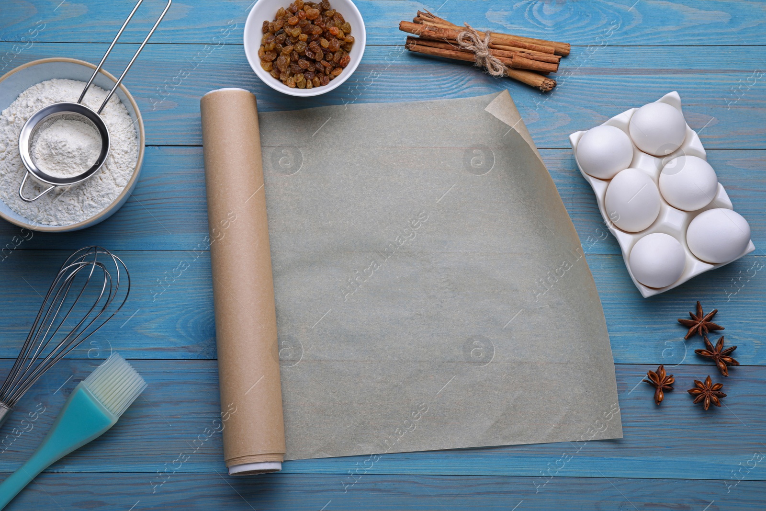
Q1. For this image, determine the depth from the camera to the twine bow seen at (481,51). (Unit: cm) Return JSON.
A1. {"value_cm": 48.3}

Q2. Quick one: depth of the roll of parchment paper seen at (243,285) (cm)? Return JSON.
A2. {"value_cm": 43.3}

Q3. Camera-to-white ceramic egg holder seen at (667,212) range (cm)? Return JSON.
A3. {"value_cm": 46.6}

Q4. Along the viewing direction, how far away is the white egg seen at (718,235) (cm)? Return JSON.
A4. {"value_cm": 44.6}

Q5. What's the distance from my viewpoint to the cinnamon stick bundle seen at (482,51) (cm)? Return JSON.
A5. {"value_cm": 48.3}

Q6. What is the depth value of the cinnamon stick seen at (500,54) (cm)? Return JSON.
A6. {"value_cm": 48.8}

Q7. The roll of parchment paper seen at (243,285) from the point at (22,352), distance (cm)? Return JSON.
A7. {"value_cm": 19.9}

